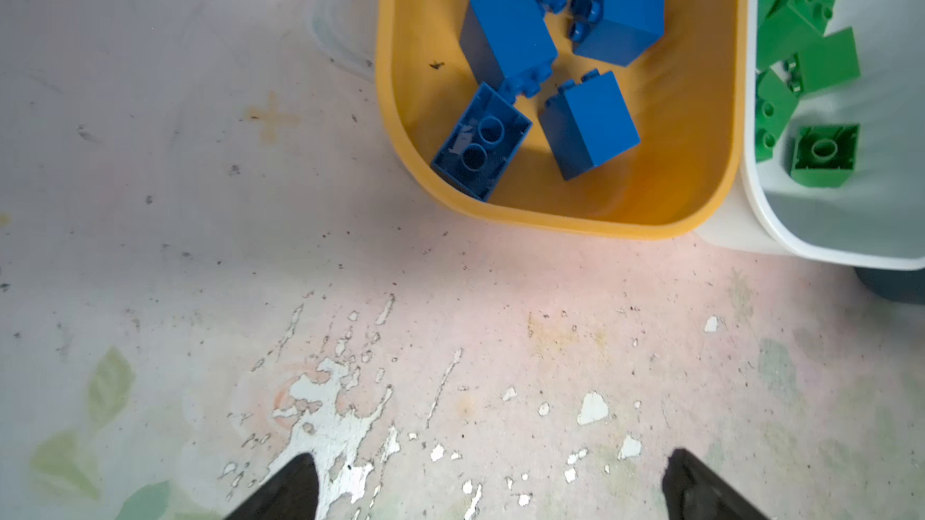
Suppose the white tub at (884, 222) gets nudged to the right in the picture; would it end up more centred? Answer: no
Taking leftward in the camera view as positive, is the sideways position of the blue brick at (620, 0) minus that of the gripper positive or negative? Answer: negative
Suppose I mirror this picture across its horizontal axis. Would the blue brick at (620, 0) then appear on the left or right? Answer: right
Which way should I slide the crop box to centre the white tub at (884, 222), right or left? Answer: right
